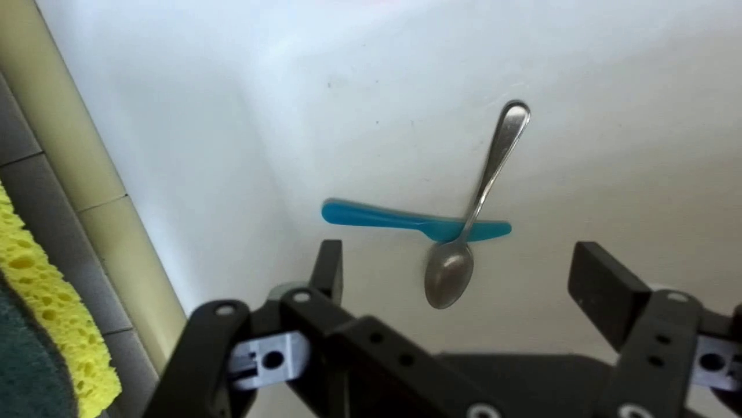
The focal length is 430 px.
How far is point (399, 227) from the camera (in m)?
0.397
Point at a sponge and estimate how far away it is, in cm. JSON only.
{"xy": [47, 294], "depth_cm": 17.0}
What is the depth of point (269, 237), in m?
0.356
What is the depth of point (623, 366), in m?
0.081
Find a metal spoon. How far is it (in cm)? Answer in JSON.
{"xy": [449, 269], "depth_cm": 39.7}
